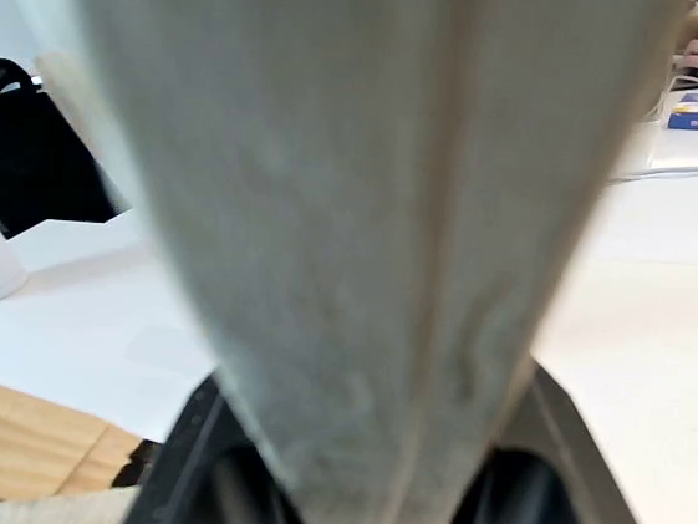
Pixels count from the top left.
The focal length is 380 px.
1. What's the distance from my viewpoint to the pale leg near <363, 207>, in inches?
1.8
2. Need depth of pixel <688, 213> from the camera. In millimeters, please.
374
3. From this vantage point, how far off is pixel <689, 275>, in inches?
12.0
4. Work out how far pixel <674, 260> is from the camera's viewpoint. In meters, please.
0.322
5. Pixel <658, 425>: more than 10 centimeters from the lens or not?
yes
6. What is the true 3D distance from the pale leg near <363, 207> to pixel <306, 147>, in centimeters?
0.9
